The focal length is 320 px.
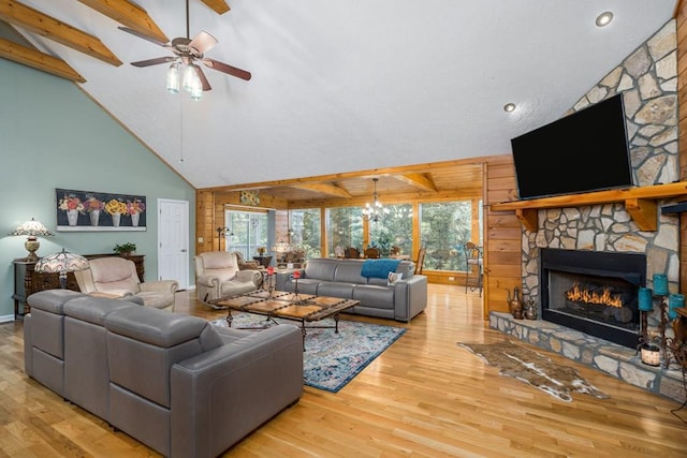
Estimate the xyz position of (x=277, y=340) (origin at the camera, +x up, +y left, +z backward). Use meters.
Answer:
(-0.76, 0.45, -2.20)

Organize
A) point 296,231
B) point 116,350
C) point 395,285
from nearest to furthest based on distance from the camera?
point 116,350 → point 395,285 → point 296,231

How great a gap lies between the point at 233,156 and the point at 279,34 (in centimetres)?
316

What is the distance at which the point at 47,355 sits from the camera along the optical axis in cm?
254

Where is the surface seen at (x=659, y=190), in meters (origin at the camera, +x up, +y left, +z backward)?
(0.30, -2.49, -2.53)

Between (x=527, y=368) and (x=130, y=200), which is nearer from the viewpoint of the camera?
(x=527, y=368)

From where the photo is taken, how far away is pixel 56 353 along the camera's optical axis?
2.44m

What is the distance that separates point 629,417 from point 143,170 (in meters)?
8.07

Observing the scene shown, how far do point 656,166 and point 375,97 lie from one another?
292 centimetres

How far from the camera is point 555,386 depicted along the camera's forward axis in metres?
2.69

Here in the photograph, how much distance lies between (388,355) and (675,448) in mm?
2118

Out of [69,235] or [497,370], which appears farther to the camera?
[69,235]

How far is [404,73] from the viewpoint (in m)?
3.68

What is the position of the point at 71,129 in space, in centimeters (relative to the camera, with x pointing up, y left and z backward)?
(175, 478, -565)

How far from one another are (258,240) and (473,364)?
27.8 ft

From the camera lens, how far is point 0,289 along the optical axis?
16.1 feet

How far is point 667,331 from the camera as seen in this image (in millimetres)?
2758

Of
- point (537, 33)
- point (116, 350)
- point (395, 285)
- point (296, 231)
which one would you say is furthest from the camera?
point (296, 231)

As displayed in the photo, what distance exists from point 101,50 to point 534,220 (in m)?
6.45

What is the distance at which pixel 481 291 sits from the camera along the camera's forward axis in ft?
22.2

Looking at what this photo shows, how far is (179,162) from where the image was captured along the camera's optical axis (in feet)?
23.0

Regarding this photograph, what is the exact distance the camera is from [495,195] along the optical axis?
4.61m

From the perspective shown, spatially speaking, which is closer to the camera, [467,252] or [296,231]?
[467,252]
